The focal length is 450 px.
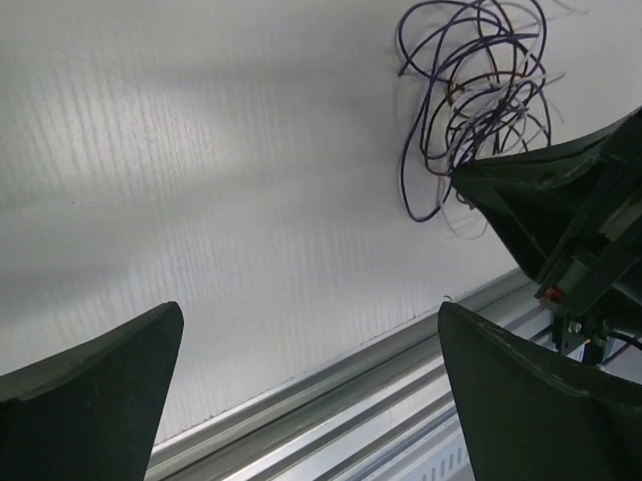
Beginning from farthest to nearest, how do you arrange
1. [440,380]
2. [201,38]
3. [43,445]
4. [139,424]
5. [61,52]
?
[440,380]
[201,38]
[61,52]
[139,424]
[43,445]

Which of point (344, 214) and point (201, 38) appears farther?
point (344, 214)

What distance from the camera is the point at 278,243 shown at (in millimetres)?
231

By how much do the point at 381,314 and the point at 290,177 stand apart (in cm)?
11.5

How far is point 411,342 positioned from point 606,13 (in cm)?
29.9

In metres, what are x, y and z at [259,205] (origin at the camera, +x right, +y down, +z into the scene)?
(-0.032, -0.017, 0.220)

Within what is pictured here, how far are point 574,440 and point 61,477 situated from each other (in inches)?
3.51

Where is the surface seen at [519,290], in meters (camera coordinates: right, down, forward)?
(0.173, 0.045, 0.393)

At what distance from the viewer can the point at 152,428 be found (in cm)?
11.9

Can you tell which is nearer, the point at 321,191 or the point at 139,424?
the point at 139,424

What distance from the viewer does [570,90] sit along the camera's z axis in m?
0.356

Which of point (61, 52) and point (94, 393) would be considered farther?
point (61, 52)

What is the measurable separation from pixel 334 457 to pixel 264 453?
60 millimetres

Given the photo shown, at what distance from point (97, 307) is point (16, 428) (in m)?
0.130

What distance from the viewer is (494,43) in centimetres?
29.5

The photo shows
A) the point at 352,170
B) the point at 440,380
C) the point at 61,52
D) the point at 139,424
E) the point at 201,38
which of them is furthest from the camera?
the point at 440,380

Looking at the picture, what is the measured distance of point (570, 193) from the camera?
0.660 ft

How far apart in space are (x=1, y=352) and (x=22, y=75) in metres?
0.106

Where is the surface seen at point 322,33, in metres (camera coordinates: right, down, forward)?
(-0.001, -0.101, 0.221)

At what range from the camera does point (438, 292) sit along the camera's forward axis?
318 mm

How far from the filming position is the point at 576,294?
199 millimetres

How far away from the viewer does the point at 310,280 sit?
24.9 centimetres

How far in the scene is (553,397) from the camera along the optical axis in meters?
0.077
